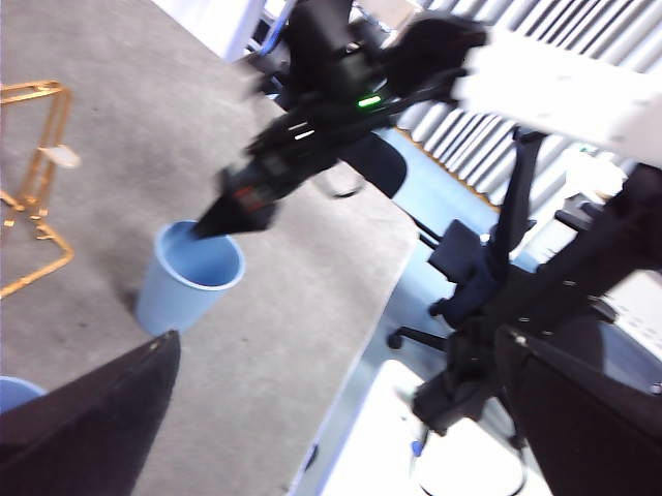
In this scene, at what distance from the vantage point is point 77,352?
426 mm

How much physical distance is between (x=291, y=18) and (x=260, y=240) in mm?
338

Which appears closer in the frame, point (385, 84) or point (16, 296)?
point (385, 84)

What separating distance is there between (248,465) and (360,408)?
173 millimetres

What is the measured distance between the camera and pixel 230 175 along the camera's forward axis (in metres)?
0.425

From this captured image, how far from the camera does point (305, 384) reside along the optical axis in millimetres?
538

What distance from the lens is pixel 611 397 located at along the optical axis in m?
0.090

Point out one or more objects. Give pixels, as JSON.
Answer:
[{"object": "cup", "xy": [191, 276]}]

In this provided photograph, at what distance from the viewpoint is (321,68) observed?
1.192ft

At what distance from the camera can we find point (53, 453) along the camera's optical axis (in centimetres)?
8.1

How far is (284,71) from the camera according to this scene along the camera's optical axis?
1.287ft

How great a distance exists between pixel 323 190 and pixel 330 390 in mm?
391

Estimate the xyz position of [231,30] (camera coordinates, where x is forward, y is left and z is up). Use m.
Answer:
(1.437, 0.327, 0.666)

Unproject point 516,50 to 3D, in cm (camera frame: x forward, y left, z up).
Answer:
(35.0, -13.2, 14.8)

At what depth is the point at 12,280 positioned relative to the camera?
439 millimetres

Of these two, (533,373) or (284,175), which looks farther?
(284,175)

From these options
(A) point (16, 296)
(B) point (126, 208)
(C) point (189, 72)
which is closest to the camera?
(A) point (16, 296)

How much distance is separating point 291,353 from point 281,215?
0.243 metres
